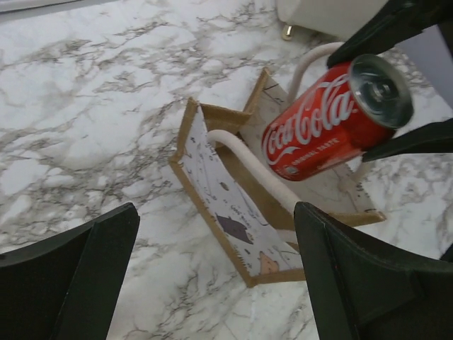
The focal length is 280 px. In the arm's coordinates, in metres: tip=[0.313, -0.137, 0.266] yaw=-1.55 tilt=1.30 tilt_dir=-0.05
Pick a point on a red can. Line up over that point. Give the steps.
Red can: at (354, 109)
Going straight down, the gripper lands at: (176, 260)
Offset right in the picture ~ 0.079 m
Offset up in the picture ~ 0.059 m
Picture right, in the arm's axes = (cos(yaw), sin(yaw)) = (cos(-1.55), sin(-1.55)) = (0.021, -1.000)
Picture up, in the arm's axes = (-sin(yaw), cos(yaw)) = (1.000, 0.021)
Move = offset right * picture right + offset up * picture up = 0.079 * (0.021, -1.000) + 0.059 * (1.000, 0.021) = (0.061, -0.078) m
Target = tip + move = (0.313, -0.137) + (0.061, -0.078) = (0.374, -0.215) m
Length of the move = sqrt(0.061**2 + (-0.078)**2) = 0.099 m
Lined up to begin with (within 0.02 m)? 0.099 >= 0.02, so no
